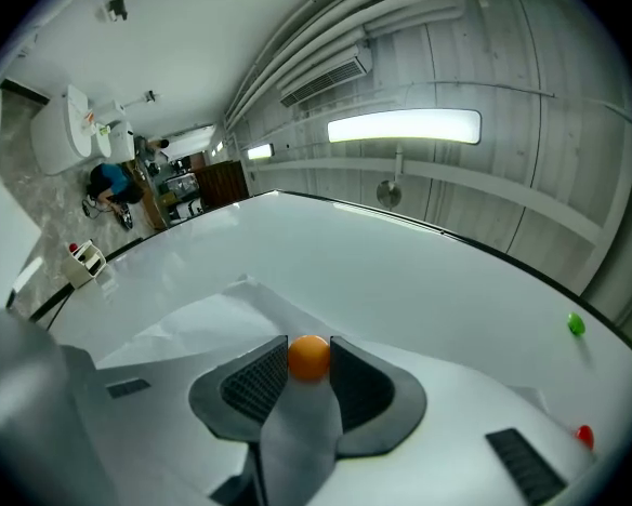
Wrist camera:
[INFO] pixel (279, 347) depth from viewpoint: 0.090 metres
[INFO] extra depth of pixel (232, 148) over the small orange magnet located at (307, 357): 3.566 metres
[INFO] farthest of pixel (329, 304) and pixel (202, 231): Pixel (202, 231)
